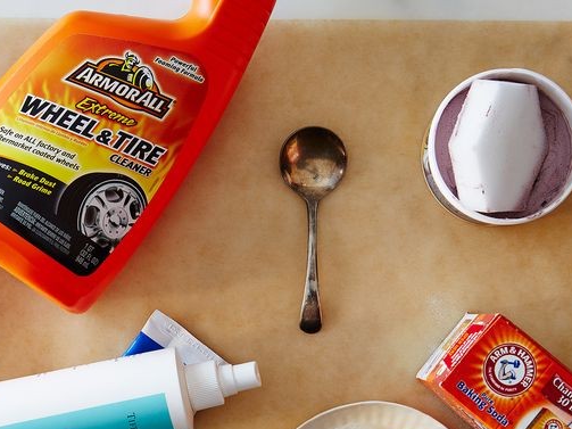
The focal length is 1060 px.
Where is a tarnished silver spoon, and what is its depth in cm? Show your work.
Location: (313, 183)
Endpoints: (311, 331), (313, 126)
Size in the image = √((313 - 311)² + (331 - 126)²) = 205 px
Real size ≈ 14.6 cm
Distance = focal length × real size / size in the image = 1060 × 14.6 / 205 = 75.5 cm
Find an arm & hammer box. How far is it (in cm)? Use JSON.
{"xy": [521, 398], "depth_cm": 69.8}
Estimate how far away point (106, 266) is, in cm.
72.0
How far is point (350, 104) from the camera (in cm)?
75.9
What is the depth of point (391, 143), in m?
0.760
